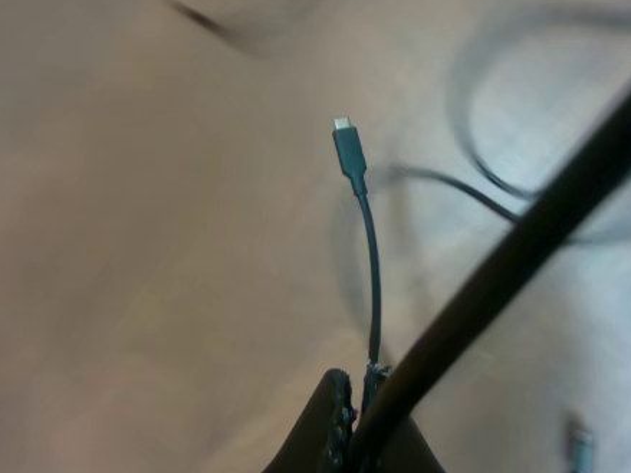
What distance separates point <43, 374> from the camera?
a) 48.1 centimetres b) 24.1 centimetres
a) 48.1 centimetres
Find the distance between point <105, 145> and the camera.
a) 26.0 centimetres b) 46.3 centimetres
b) 46.3 centimetres
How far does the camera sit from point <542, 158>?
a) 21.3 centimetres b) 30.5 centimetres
b) 30.5 centimetres
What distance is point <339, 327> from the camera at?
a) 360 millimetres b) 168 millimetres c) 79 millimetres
a) 360 millimetres
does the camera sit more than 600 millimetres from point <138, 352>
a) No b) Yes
a) No
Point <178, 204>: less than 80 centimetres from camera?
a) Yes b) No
a) Yes
